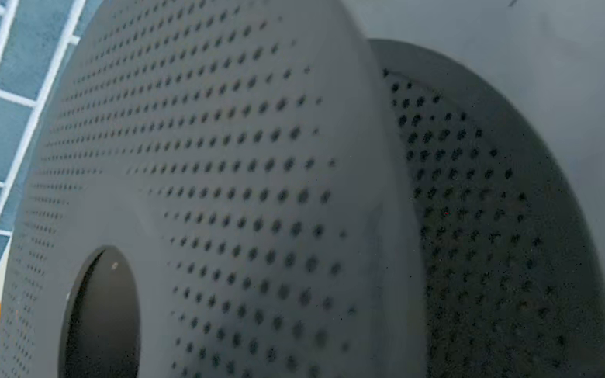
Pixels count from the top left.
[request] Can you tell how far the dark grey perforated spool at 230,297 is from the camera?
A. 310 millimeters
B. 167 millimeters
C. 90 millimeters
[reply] C.
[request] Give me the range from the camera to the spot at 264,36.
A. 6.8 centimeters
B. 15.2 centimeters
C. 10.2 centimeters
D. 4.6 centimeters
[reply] C.
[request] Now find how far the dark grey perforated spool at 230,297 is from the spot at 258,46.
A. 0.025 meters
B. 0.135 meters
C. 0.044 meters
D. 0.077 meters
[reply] C.
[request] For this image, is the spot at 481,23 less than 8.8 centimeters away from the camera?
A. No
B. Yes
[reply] A.
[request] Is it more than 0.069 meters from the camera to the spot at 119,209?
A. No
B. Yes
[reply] B.
